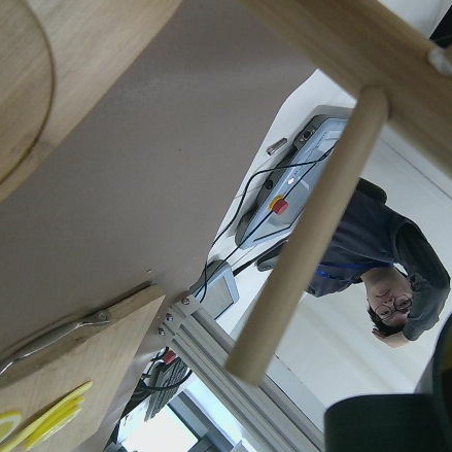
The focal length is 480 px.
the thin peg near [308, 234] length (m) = 0.08
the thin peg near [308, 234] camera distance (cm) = 12
